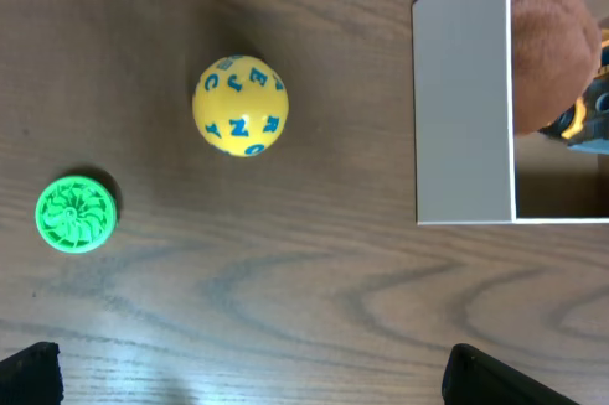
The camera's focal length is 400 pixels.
(1) What is the remaining forward travel for the fingers to reach the green disc (millimetres)?
Solution: 172
(2) Check the wrist cam and decide if the hand goes up or down to aim at the ball at (240,99).
Solution: up
(3) Must the jaws be moved left so they line up with the green disc? Reply YES or NO.
Solution: YES
(4) How far ahead along the tool axis is the ball at (240,99) from the TCP (millimetres)?
Solution: 185
(5) How far should you strafe to line up with the ball at (240,99) (millimetres)? Positive means right.
Solution: -4
